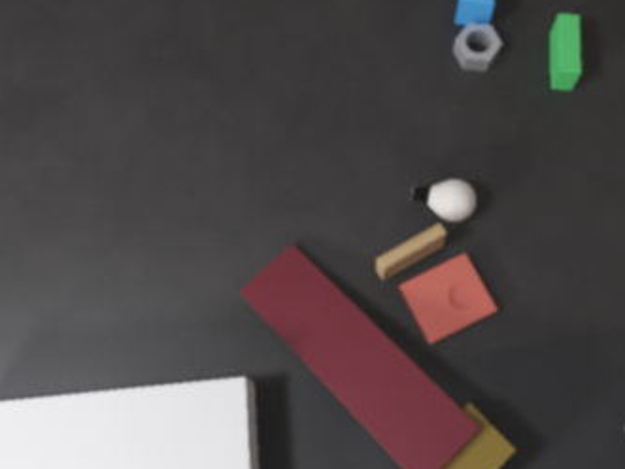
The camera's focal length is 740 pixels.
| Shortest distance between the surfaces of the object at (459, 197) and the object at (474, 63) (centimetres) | 12.4 |
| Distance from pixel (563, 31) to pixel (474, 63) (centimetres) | 8.6 |
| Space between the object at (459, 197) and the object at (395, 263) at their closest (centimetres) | 1.3 |
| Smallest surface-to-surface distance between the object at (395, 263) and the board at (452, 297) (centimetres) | 1.3 |
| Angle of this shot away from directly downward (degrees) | 17 |
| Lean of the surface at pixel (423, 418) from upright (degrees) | 78 |
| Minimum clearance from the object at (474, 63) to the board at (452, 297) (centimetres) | 18.7 |
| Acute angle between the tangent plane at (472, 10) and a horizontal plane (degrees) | 89 |
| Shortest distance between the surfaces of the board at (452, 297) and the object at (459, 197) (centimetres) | 2.9 |
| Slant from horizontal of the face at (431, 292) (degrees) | 0 |
